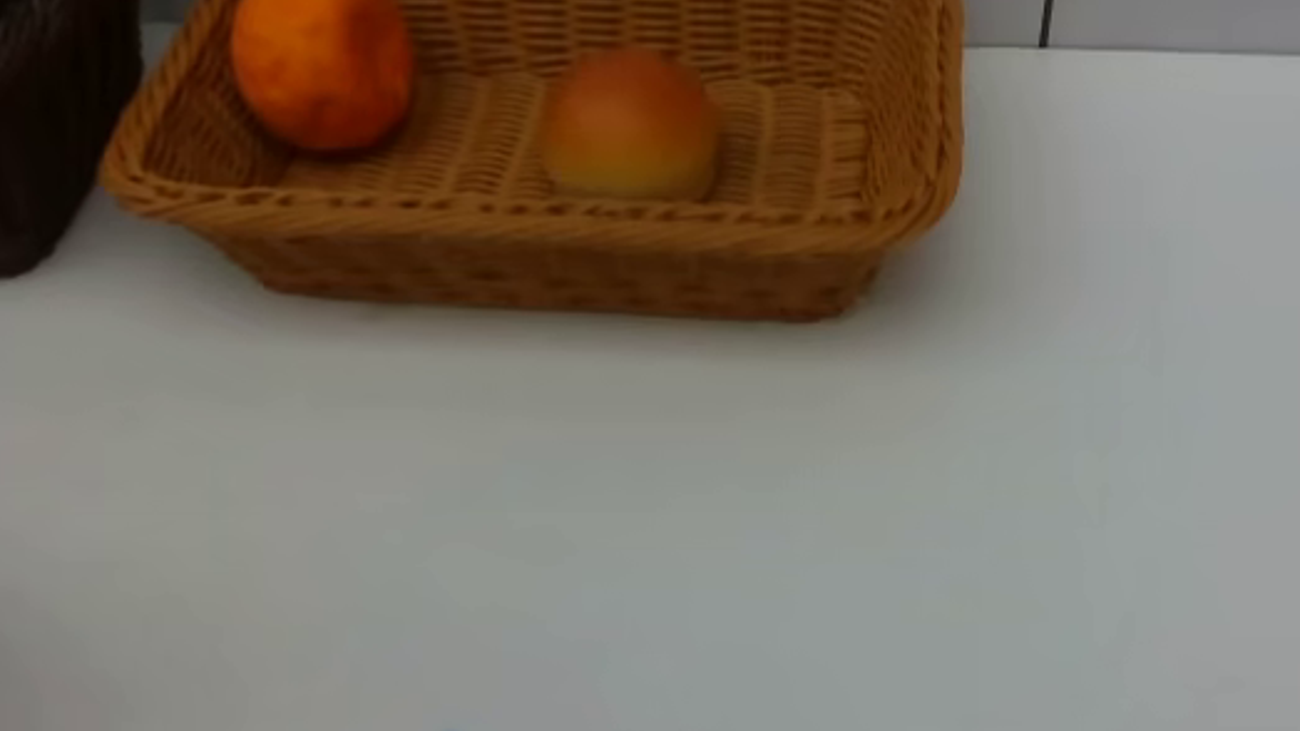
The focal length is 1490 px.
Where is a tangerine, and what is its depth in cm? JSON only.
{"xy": [321, 53], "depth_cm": 56.4}
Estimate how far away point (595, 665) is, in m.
0.446
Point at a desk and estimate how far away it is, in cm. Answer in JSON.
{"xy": [940, 523], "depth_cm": 47.8}
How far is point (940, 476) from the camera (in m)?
0.492
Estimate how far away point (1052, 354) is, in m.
0.530
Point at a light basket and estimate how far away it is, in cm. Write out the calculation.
Position in the image: (915, 103)
Opposite edges: (129, 106), (959, 129)
Span in the image = sqrt((959 - 129)^2 + (129 - 106)^2) = 830 px
True span ≈ 29.4 cm
Distance from the camera = focal length * true span / span in the image = 1490 * 29.4 / 830 = 52.8 cm
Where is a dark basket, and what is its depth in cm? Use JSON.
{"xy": [45, 53], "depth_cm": 53.0}
